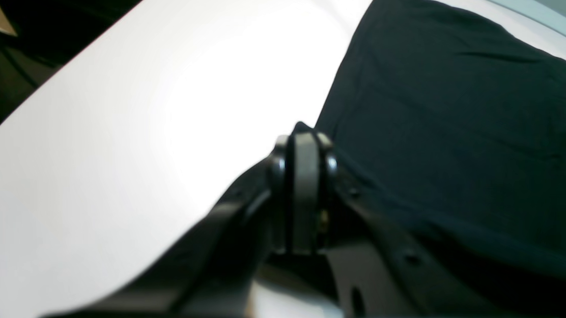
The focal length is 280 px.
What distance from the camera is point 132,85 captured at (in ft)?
0.912

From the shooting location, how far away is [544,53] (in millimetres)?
361

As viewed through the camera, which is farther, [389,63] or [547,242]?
[389,63]

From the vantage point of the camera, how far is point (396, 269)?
57 mm

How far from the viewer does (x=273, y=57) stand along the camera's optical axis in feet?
1.027

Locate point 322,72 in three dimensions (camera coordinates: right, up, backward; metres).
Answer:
(0.044, 0.096, -0.310)

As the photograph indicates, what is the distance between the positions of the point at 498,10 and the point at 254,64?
39.6cm

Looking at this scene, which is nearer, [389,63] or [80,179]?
[80,179]

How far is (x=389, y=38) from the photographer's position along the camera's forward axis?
34.5cm

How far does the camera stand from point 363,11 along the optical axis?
36.0 centimetres

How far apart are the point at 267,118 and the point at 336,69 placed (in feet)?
0.338

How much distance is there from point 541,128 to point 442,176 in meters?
0.148

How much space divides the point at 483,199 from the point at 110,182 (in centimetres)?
32.4

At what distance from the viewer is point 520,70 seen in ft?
1.112

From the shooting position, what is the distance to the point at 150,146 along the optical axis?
0.821 feet

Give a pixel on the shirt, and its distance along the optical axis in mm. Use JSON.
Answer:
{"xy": [474, 136], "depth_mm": 279}

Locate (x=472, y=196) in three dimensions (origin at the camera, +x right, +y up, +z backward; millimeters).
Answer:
(173, -35, -243)

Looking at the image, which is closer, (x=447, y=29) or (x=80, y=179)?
(x=80, y=179)
